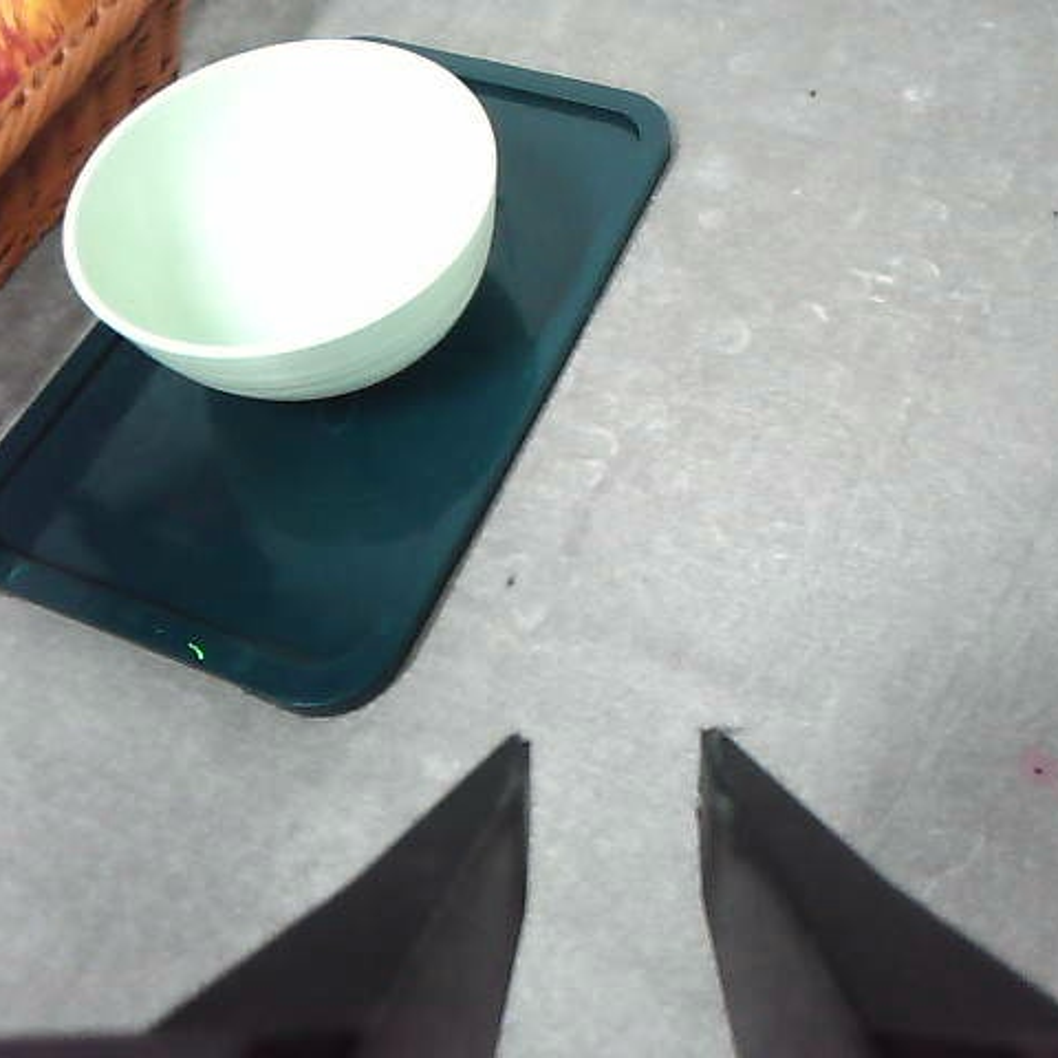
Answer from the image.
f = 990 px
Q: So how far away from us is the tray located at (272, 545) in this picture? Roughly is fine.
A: roughly 31 cm
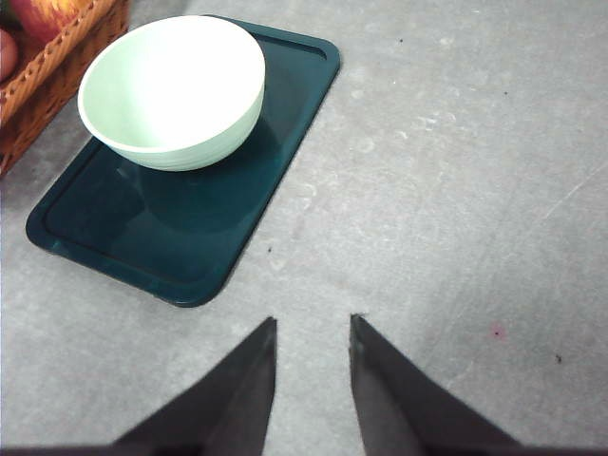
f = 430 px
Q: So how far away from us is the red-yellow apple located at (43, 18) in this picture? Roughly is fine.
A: roughly 36 cm
